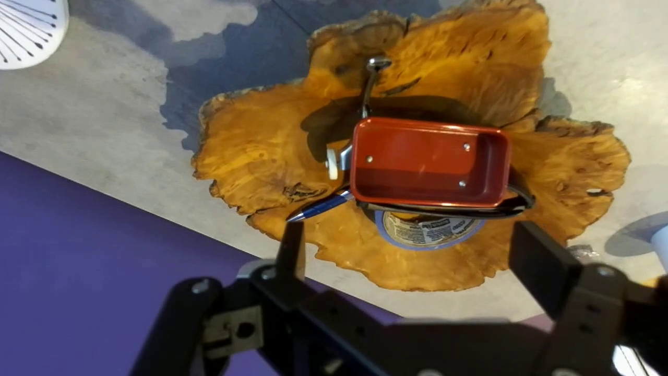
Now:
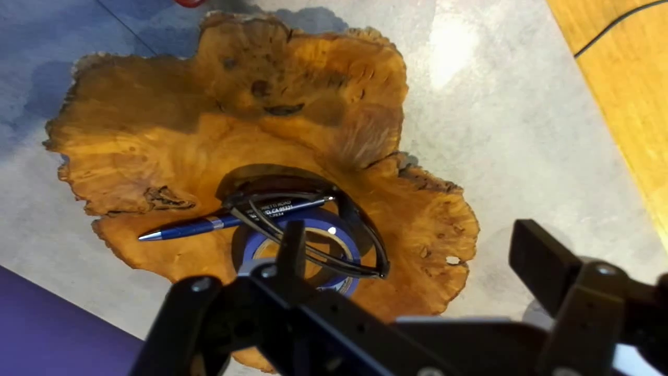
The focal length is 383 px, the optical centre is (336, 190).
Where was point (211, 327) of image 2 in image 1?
on the gripper
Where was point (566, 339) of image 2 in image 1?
on the gripper
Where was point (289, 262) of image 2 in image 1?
on the gripper
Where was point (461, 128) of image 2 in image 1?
[613, 80]
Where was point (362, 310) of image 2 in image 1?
on the gripper
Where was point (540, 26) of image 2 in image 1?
out of view
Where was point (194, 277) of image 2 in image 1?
on the gripper
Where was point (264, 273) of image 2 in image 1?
on the gripper
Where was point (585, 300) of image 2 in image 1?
on the gripper
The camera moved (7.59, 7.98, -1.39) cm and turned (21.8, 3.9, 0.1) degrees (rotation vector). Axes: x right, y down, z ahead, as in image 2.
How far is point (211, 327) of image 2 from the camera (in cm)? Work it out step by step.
Match in image 1: it moves with the camera, so can't triangulate
Depth ≈ 9.4 cm
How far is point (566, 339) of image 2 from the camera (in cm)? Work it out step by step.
Match in image 1: it moves with the camera, so can't triangulate
Depth ≈ 7.9 cm
